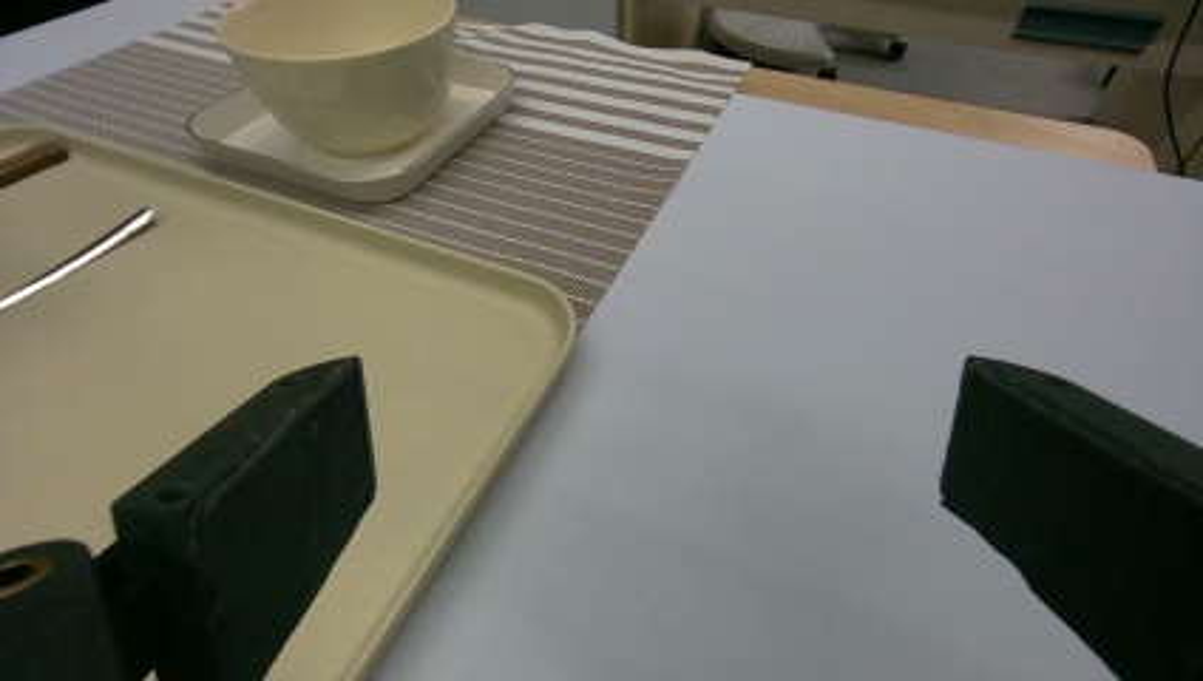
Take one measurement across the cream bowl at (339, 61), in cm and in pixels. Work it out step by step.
Real size ~ 9.6 cm
Edges: (245, 78), (446, 78)
Size in pixels = 446 - 245 = 201 px
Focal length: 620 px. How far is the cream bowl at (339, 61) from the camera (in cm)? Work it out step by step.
Depth = focal length * real size / size in pixels = 620 * 9.6 / 201 = 29.6 cm
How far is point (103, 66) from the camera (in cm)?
43.7
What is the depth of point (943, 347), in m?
0.25
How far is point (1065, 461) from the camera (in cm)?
7.3
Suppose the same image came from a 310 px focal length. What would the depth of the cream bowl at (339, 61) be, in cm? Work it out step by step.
Depth = focal length * real size / size in pixels = 310 * 9.6 / 201 = 14.8 cm
